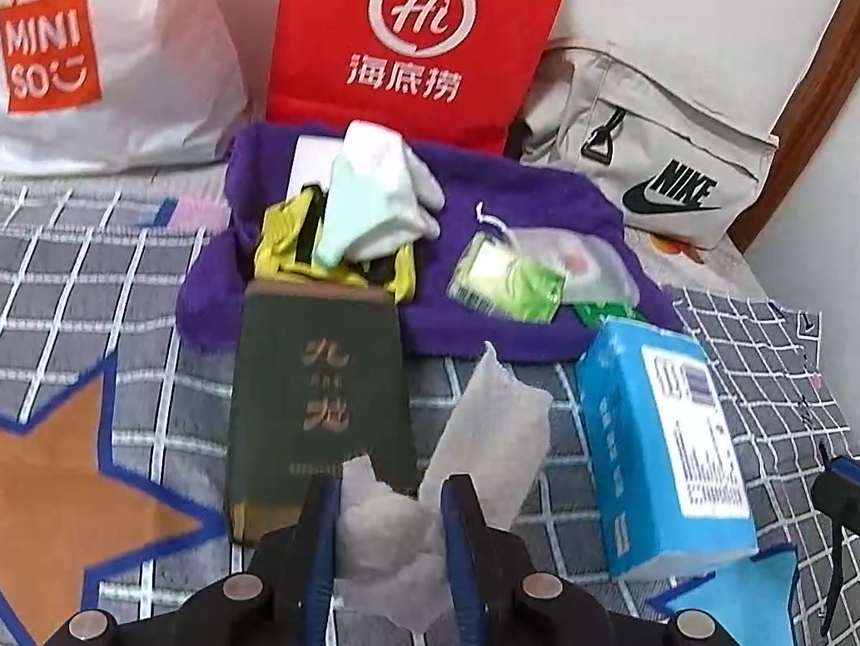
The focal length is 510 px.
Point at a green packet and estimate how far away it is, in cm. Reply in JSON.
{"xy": [496, 279], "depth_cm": 35.1}
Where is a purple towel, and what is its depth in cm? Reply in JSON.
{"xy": [524, 196], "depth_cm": 46.4}
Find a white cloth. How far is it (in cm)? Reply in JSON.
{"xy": [496, 433], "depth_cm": 14.1}
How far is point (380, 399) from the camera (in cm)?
22.4
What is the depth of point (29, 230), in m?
0.302
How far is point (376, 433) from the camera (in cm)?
21.3
